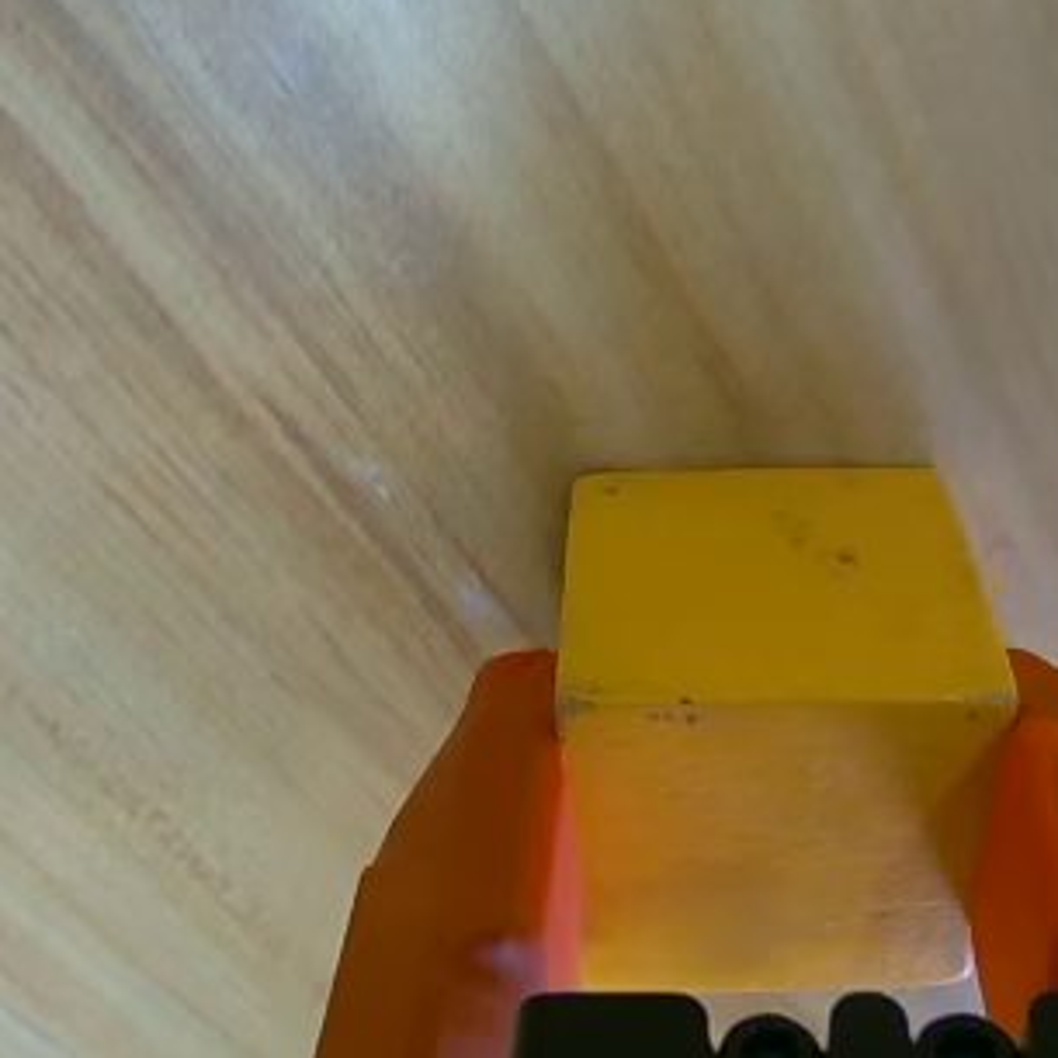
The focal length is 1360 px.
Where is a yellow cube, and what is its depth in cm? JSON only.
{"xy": [789, 688], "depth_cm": 12.0}
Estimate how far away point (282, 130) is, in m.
0.12
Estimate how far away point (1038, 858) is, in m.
0.11
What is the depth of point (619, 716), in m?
0.12
